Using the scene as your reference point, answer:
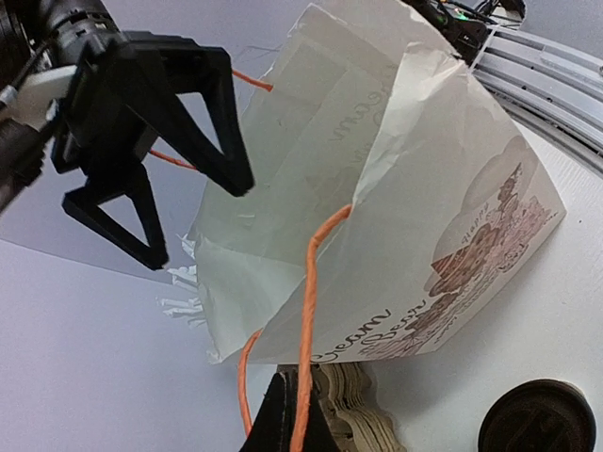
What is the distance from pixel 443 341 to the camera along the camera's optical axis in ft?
0.956

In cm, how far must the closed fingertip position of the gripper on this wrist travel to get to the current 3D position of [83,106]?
15.8

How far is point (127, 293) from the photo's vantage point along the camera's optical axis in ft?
2.338

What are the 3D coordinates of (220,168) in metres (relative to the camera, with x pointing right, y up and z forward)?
(-0.031, 0.023, 0.133)

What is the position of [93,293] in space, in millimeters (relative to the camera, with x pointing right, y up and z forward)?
(-474, -173, 650)

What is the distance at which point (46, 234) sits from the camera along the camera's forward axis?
613 millimetres

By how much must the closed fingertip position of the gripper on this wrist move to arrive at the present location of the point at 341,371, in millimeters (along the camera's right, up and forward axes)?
(56, -119, 242)

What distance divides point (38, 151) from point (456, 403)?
404mm

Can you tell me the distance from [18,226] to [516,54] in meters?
0.997

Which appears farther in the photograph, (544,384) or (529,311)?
(529,311)

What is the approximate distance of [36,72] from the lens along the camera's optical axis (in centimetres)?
14.4

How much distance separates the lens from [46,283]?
58.1cm

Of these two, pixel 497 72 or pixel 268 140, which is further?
pixel 497 72

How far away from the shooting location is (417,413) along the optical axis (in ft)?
1.005

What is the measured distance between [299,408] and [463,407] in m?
0.304

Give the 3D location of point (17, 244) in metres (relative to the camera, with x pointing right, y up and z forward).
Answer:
(-0.688, -0.059, 0.595)

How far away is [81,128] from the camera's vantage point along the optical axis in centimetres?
13.8

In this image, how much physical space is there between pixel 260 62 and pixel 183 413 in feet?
2.343

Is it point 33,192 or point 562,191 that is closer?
point 562,191

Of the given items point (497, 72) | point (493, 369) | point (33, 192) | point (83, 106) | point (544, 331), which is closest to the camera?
point (83, 106)

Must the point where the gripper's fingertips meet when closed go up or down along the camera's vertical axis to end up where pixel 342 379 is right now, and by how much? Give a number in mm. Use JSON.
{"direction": "down", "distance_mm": 125}

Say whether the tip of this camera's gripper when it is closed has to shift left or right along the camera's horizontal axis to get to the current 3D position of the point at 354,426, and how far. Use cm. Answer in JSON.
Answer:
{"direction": "right", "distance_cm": 6.4}

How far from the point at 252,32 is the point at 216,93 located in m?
0.462

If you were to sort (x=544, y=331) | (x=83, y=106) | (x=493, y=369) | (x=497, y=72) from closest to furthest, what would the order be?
1. (x=83, y=106)
2. (x=544, y=331)
3. (x=493, y=369)
4. (x=497, y=72)

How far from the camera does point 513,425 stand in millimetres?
146

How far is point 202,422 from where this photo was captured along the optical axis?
0.554 meters

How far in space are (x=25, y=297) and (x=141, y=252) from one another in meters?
0.608
